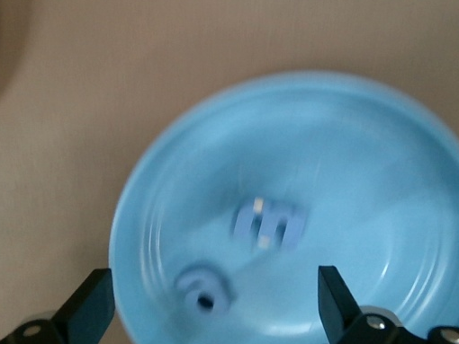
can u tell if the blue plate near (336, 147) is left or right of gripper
Right for the blue plate near (336, 147).
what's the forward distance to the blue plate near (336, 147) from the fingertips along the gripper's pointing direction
The blue plate near (336, 147): 3.1 centimeters.
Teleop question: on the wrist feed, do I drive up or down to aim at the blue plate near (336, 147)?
Up from the camera's view.
